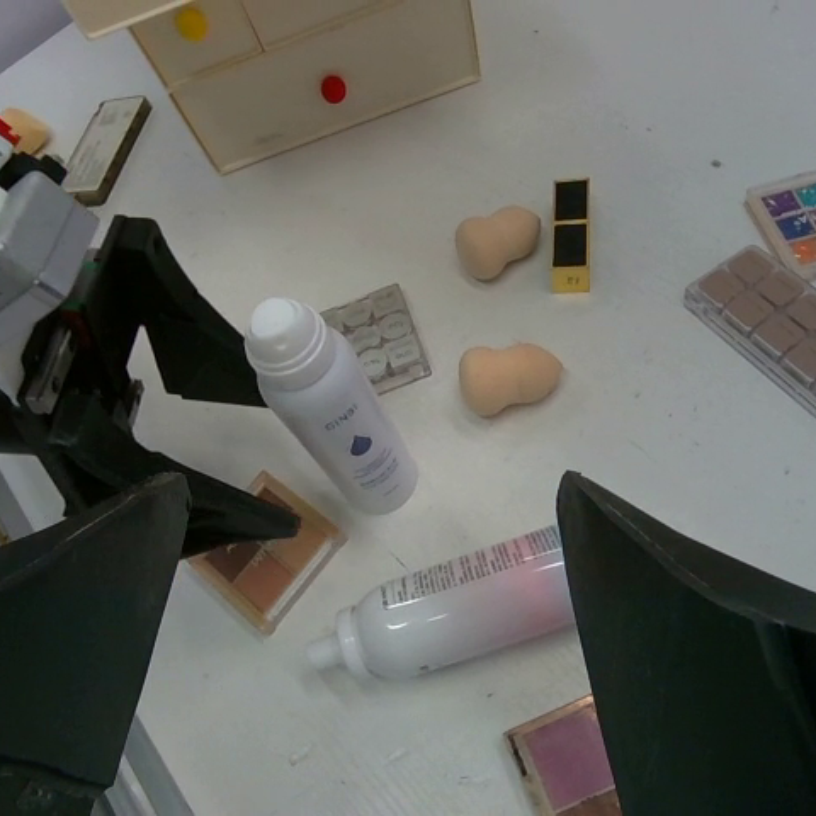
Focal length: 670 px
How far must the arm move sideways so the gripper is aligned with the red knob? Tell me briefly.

4.6 centimetres to the left or so.

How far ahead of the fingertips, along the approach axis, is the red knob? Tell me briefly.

Around 42.6 centimetres to go.

